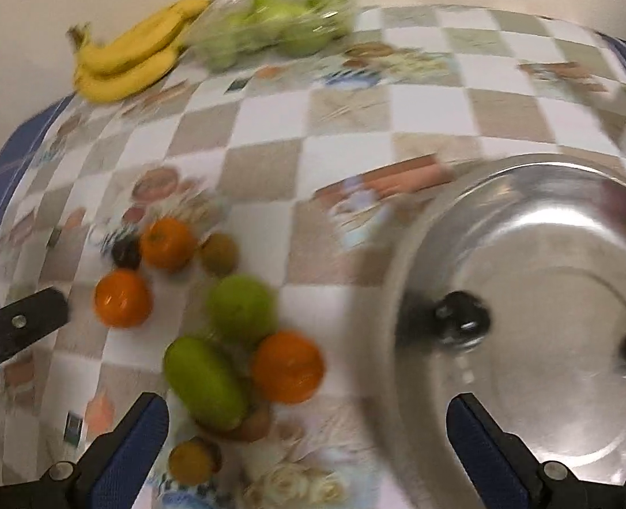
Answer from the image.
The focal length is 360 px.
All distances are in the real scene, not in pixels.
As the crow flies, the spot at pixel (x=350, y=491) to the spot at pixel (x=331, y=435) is 0.032 m.
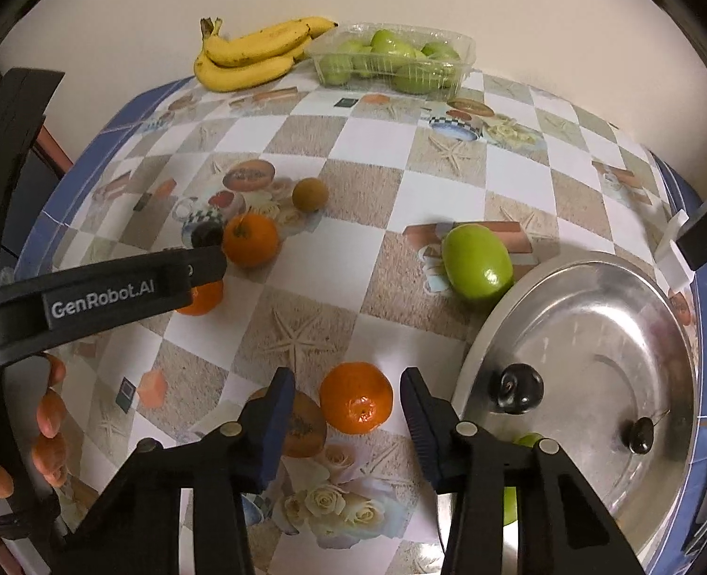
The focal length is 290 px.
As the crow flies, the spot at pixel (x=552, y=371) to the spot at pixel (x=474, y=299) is 0.074 m.
